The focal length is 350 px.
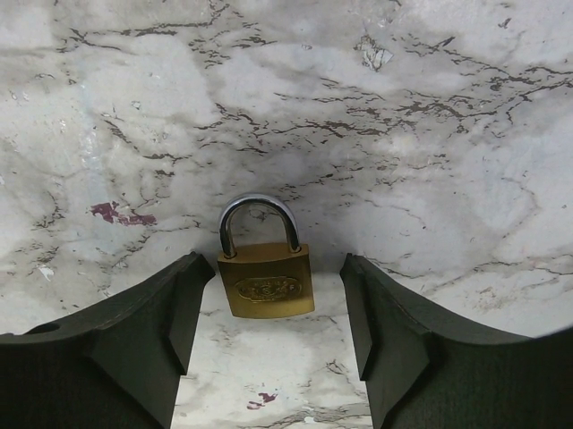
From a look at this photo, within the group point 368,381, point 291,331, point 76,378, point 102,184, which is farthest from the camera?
point 291,331

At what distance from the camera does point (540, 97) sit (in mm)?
117

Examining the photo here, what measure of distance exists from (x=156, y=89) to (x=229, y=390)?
0.163 m

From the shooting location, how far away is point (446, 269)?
0.154 meters

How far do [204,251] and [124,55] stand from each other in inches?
3.08

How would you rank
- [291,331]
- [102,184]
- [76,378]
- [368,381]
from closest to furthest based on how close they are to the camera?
[76,378]
[368,381]
[102,184]
[291,331]

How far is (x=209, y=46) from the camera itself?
110mm

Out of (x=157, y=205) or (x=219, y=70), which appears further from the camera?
(x=157, y=205)

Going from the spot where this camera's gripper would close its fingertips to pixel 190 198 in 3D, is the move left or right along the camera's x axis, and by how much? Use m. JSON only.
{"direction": "left", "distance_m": 0.032}

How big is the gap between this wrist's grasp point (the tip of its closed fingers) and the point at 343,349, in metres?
0.067

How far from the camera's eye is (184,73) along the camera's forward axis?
11.4 centimetres

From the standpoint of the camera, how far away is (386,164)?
0.129 m

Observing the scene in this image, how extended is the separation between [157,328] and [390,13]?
0.377 ft

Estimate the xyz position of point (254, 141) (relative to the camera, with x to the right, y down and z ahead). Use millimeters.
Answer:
(-12, -28, 125)

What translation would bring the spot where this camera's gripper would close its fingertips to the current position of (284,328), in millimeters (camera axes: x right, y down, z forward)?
(4, 35, 24)

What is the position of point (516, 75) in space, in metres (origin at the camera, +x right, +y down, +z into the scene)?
(0.074, -0.047, 0.114)

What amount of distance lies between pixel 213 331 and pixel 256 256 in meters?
0.056

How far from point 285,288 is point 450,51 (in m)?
0.105

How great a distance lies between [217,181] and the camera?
0.437 feet

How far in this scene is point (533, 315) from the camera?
0.549ft

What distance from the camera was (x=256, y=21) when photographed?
106 mm

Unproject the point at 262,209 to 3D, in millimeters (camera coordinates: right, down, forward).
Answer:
(-11, -4, 139)

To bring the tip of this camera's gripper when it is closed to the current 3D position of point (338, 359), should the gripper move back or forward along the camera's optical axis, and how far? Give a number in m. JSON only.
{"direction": "forward", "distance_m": 0.035}

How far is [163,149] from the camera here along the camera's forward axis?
127 mm

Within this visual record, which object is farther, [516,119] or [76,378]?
[516,119]

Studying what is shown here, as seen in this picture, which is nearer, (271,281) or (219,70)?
(219,70)

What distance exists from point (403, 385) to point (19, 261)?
164 millimetres
